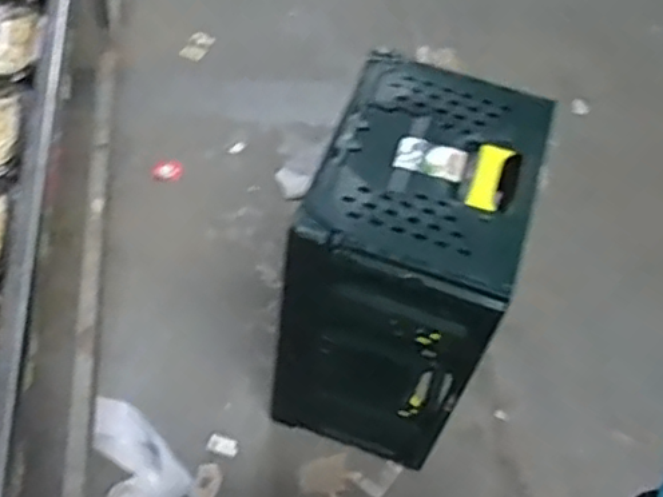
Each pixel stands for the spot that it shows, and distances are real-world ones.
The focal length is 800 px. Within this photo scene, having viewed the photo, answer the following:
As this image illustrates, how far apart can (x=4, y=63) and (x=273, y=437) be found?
3.262 feet

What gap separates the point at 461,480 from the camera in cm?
160.8

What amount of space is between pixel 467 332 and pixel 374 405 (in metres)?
0.34

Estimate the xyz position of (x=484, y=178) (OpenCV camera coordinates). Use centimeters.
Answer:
(22.5, -10.3, 118.6)

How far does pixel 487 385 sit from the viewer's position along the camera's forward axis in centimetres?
175.4

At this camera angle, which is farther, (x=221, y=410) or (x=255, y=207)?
(x=255, y=207)

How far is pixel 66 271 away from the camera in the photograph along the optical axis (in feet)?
5.43

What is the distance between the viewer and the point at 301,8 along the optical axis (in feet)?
7.74

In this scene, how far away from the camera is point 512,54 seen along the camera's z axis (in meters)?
2.43

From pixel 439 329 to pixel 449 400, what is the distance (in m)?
0.23

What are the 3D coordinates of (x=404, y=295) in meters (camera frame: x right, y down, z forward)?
(0.101, 0.066, 1.115)

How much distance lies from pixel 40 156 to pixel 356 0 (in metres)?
1.72

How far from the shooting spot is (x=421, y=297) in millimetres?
1108

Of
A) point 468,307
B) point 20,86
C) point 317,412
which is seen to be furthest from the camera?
point 317,412

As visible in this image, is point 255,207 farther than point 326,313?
Yes

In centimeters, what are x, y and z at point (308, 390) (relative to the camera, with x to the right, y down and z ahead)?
(-4.2, 25.8, 145.3)

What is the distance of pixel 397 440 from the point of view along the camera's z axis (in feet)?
4.97

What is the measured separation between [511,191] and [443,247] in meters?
0.19

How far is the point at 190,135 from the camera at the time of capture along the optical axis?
2.17 m

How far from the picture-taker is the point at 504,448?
1671mm

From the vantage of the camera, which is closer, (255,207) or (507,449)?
(507,449)

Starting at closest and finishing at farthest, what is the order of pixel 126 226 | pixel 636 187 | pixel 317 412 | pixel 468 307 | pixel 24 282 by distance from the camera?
pixel 24 282, pixel 468 307, pixel 317 412, pixel 126 226, pixel 636 187

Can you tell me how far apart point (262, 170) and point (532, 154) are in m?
0.98
